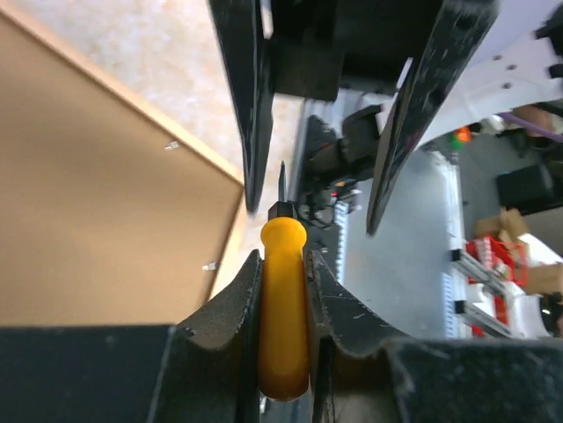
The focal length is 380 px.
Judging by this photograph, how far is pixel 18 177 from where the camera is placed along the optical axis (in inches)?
13.00

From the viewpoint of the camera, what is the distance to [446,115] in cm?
45.6

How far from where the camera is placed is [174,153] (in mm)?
446

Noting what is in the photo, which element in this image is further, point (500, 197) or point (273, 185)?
point (500, 197)

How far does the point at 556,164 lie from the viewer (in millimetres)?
4094

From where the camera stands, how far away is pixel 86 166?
373mm

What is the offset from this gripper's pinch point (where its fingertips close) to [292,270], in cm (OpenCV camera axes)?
(0.2, 0.2, -1.5)

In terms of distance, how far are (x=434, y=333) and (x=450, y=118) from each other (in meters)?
0.47

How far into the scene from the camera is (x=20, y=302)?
0.30 meters

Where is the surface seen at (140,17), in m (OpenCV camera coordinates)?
(-0.174, -0.239, 0.467)

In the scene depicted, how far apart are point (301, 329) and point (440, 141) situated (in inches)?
37.86

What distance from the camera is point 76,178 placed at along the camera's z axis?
363 millimetres

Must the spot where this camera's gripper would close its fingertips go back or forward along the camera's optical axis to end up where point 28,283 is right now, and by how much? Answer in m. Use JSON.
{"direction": "forward", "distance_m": 0.162}

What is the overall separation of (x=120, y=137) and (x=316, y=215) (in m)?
0.30

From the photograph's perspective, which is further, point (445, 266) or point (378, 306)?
point (445, 266)

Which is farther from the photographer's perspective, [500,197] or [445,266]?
[500,197]

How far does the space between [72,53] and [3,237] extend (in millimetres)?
198

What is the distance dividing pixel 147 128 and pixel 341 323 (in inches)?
15.81

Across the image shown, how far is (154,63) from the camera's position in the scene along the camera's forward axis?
1.523 feet

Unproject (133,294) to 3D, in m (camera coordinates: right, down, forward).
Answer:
(-0.145, 0.081, 0.372)

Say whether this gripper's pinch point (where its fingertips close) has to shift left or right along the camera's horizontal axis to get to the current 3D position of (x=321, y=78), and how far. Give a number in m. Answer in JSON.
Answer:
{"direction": "right", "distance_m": 0.020}

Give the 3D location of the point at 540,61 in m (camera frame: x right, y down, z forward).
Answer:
(0.270, -0.156, 0.388)

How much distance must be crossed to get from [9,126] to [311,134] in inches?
16.41

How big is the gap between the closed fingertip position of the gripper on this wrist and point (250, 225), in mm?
354

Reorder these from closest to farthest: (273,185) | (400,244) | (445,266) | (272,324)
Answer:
1. (272,324)
2. (273,185)
3. (400,244)
4. (445,266)

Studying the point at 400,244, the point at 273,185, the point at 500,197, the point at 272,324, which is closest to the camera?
the point at 272,324

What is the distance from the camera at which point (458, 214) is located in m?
1.00
